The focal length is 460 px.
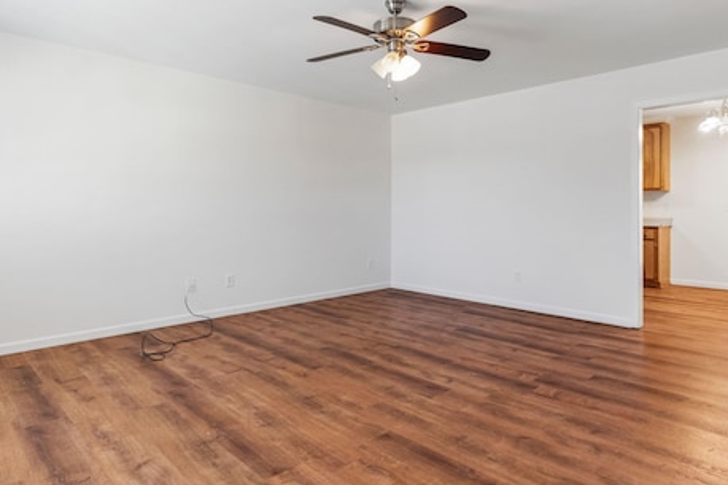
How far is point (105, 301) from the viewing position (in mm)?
4272

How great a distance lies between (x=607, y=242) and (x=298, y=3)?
3642 millimetres

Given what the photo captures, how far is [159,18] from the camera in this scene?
321 cm

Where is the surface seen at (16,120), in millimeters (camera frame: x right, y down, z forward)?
(-2780, -995, 3703)

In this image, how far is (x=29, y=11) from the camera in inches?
125

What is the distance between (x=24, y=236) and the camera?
3.81 m

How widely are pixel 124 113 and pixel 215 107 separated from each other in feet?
2.91

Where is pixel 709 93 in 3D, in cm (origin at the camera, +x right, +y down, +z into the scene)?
(300, -130, 374)

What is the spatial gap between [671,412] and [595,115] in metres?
3.01

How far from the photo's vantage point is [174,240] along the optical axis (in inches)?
182

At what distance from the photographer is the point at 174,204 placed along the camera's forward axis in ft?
15.1

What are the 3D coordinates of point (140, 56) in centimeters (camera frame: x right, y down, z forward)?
(-202, -169, 409)

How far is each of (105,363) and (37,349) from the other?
82cm

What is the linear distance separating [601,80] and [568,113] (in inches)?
17.6

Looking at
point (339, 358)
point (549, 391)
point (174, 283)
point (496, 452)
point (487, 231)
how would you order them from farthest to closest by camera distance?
point (487, 231)
point (174, 283)
point (339, 358)
point (549, 391)
point (496, 452)

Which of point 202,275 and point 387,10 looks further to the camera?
point 202,275

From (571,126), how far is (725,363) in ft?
8.35

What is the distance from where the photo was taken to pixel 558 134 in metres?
4.78

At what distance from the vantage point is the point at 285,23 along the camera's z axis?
322 centimetres

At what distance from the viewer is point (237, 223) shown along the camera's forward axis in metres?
5.07

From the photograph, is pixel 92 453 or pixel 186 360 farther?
pixel 186 360

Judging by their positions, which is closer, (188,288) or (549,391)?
(549,391)

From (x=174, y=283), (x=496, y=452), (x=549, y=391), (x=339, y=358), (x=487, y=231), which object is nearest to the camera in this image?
(x=496, y=452)
